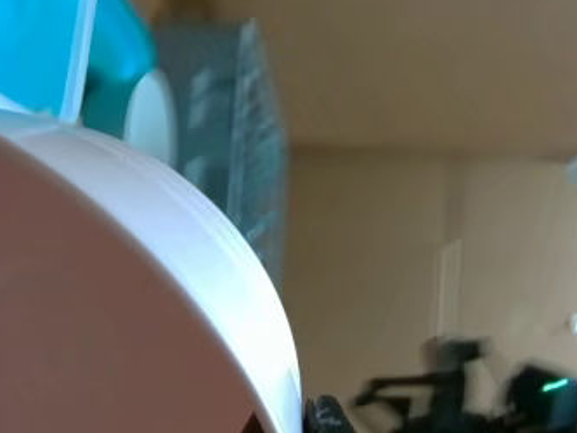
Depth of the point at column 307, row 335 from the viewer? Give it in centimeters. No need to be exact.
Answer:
roughly 116 centimeters
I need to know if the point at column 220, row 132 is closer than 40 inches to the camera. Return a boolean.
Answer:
true
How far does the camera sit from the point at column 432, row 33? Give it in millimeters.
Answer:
roughly 720 millimeters
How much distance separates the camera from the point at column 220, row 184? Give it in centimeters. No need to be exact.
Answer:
roughly 59 centimeters
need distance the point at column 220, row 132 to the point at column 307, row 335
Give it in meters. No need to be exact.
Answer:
roughly 0.67 meters
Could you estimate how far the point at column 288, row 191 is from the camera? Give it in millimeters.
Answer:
roughly 1216 millimeters
